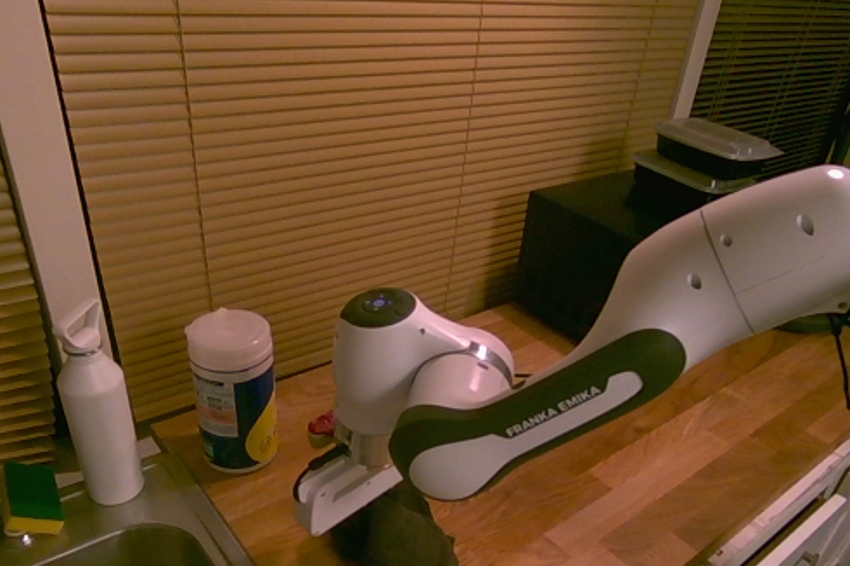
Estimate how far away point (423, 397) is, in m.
0.608
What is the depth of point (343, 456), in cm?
72.3
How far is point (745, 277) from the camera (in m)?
0.504
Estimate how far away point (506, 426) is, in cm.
55.4
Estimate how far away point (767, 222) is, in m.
0.496
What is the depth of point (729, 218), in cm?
51.3
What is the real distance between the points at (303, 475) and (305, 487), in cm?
1.7
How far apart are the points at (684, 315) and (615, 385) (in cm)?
7.2
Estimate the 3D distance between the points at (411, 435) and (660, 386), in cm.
20.3
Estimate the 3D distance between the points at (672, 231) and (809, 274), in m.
0.101
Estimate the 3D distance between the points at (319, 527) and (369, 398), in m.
0.170
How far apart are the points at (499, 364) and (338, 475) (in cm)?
20.6
